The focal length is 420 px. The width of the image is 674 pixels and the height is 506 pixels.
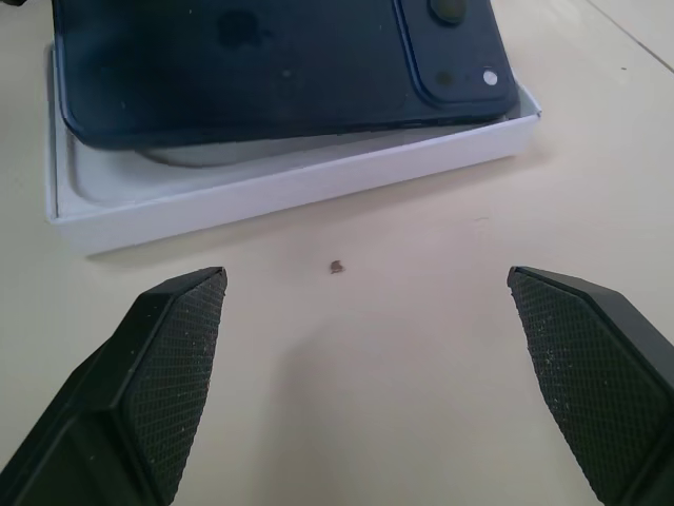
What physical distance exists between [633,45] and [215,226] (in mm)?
264

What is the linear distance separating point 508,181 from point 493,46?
5.9 centimetres

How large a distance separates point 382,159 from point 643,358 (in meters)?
0.120

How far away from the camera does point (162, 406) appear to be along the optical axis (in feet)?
0.214

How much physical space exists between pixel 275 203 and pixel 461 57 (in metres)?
0.101

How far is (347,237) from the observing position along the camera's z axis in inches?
6.42

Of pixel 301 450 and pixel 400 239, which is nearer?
pixel 301 450

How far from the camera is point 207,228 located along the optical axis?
162 mm

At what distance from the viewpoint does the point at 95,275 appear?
5.86 inches

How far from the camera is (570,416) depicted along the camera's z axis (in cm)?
7.6

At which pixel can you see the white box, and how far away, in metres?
(295,185), 0.159 metres

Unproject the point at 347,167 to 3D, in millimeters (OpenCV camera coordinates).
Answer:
(6, -33, 162)

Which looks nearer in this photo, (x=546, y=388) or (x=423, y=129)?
(x=546, y=388)

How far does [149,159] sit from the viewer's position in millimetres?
164

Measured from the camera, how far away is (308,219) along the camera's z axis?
16.7 centimetres

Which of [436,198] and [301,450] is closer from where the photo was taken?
[301,450]

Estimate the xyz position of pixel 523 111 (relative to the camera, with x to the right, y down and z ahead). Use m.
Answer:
(0.088, -0.064, 0.189)

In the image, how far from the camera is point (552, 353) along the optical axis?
82 millimetres
